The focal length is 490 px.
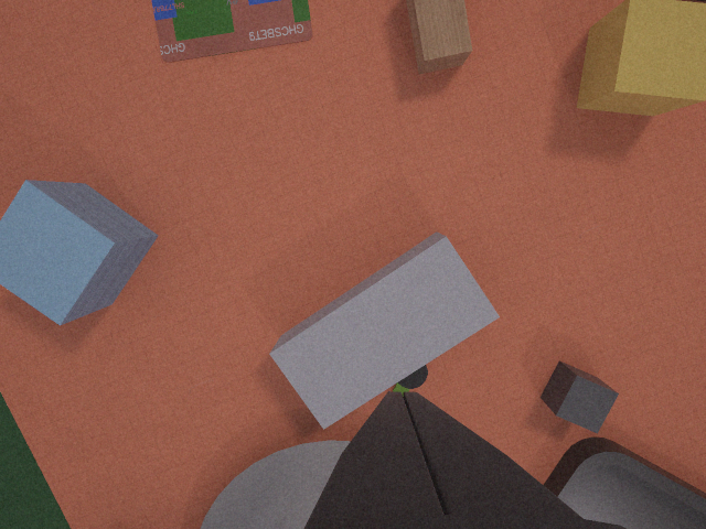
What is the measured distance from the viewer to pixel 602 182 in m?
0.28

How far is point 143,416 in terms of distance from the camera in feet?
1.00

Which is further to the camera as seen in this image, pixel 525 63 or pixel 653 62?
pixel 525 63

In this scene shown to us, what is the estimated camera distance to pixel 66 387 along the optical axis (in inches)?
12.00

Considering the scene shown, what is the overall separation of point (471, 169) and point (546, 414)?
0.507ft

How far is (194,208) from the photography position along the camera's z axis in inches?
11.35

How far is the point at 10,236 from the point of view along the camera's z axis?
9.48 inches

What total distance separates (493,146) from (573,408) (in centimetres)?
15.2

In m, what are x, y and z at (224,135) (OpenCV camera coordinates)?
(-0.074, -0.074, 0.282)

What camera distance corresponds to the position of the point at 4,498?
1008mm

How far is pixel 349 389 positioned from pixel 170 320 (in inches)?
4.66

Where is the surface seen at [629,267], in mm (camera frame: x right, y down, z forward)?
(160, 2, 285)

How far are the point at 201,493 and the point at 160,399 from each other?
66 mm

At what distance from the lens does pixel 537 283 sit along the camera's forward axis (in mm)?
288

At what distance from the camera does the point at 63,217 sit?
0.784ft

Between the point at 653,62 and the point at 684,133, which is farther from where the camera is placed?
the point at 684,133

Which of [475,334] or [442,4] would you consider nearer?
[442,4]
